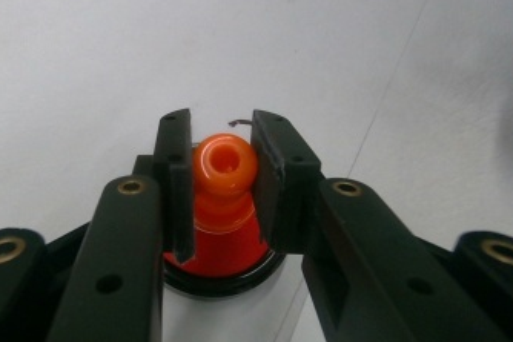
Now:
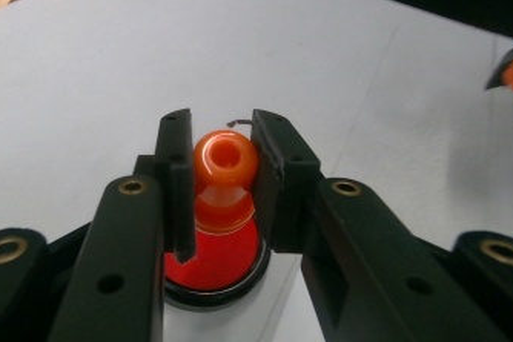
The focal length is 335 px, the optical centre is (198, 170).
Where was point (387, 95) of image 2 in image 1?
[430, 47]
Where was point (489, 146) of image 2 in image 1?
out of view
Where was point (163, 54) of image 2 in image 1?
[168, 5]
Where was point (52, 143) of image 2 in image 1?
[44, 110]
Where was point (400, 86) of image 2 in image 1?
[445, 35]
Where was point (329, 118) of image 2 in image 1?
[360, 75]
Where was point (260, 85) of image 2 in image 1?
[280, 38]
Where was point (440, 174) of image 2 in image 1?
[492, 138]
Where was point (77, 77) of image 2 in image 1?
[71, 34]
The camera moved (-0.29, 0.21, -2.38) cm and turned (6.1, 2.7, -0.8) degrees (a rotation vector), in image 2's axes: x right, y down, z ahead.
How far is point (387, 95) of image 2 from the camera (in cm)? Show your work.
Same point in image 1: (430, 47)
Lens distortion: small
Corrected for the turn = (430, 47) rotated by (-6.1, -2.7, 0.8) degrees = (402, 92)
Disparity in x = 402 - 387 = 15 px
Pixels from centre = 402 - 198 = 204 px
Depth = (focal length * move right - pixels from centre * move ahead) / disparity = (335 * (-0.29) - 204 * (-2.38)) / 15 = (-97.15 - (-485.52)) / 15 = 388.37 / 15 = 25.9 cm
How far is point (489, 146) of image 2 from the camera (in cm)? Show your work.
Same point in image 1: out of view, so can't triangulate
Depth by eye ≈ 24.6 cm
